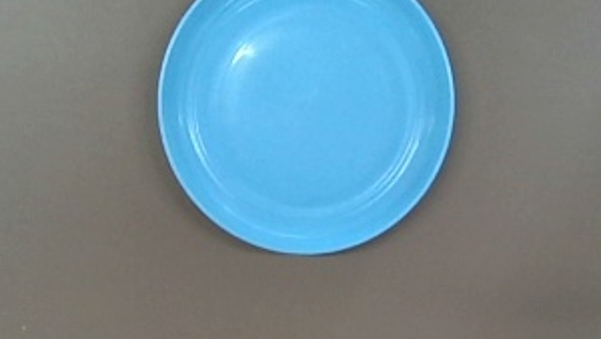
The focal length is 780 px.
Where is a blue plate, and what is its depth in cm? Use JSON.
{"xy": [305, 99], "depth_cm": 53.8}
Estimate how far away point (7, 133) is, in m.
0.553
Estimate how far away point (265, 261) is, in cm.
56.9
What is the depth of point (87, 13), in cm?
53.4
